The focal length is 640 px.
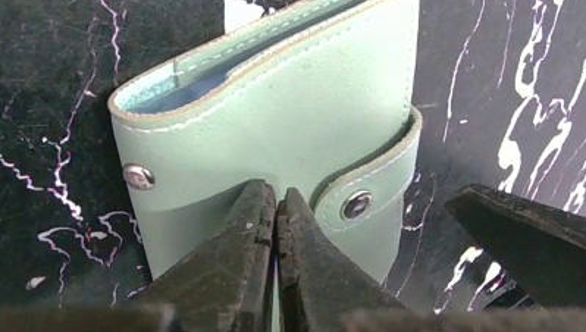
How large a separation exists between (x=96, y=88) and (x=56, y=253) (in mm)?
38

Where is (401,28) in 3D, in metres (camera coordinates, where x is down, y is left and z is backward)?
(-0.033, -0.026, -0.152)

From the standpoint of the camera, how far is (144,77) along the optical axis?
121 mm

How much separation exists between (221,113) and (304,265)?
0.041 metres

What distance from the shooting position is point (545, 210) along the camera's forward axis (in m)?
0.165

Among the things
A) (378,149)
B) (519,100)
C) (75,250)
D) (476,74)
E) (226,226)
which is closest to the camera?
(226,226)

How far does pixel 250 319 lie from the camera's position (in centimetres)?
7.4

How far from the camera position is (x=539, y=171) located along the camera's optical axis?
303 mm

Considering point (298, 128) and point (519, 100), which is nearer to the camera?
point (298, 128)

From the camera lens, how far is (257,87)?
127 mm

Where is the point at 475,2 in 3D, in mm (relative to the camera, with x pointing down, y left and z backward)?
(-50, -55, -189)

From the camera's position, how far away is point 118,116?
0.116 m

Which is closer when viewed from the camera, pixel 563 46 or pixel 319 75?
pixel 319 75

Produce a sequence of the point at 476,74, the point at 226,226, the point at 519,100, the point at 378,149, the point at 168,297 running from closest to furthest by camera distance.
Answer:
the point at 168,297 → the point at 226,226 → the point at 378,149 → the point at 476,74 → the point at 519,100

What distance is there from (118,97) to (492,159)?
0.591ft

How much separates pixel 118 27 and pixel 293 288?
0.192ft

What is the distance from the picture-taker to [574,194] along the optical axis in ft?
1.188

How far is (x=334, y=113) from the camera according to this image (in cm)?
14.8

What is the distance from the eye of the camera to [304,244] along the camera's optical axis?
0.104m

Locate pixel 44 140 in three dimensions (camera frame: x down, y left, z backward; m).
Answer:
(-0.005, 0.046, -0.116)

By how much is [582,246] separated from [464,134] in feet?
0.263

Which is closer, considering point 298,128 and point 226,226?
point 226,226

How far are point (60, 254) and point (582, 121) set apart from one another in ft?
0.852
